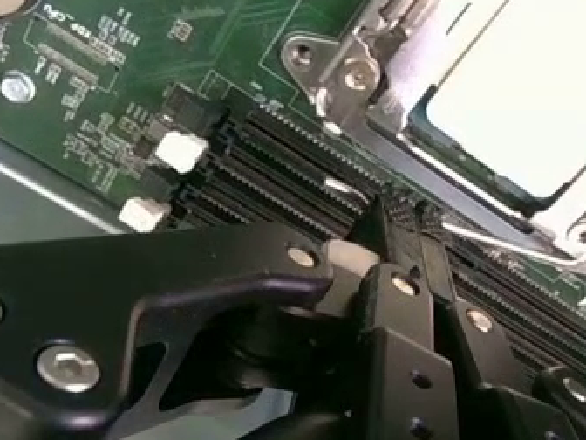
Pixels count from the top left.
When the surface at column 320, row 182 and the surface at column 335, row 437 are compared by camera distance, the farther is the surface at column 320, row 182.
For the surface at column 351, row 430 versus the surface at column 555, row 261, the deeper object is the surface at column 555, row 261.
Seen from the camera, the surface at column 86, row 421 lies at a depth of 2.7 in.
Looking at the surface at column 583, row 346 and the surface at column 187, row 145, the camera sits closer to the surface at column 187, row 145.
